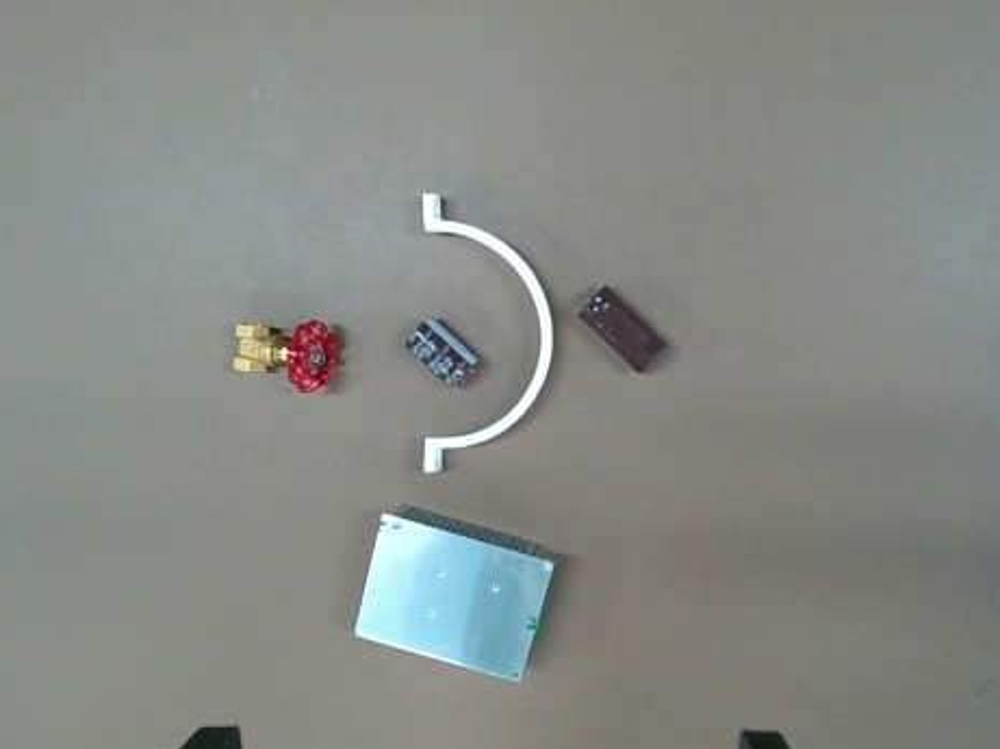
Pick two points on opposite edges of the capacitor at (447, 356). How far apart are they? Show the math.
Real size ≈ 5.0 cm
Endpoints: (418, 327), (467, 376)
Size in pixels = √((467 - 418)² + (376 - 327)²) = 69 px
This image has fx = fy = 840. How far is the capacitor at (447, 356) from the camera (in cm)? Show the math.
Depth = focal length · real size / size in pixels = 840 · 5.0 / 69 = 60.9 cm
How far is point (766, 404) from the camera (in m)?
0.616
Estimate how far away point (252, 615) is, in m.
0.675
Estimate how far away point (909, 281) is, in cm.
59.4
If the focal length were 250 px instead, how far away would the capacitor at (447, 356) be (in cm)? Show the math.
Depth = focal length · real size / size in pixels = 250 · 5.0 / 69 = 18.1 cm
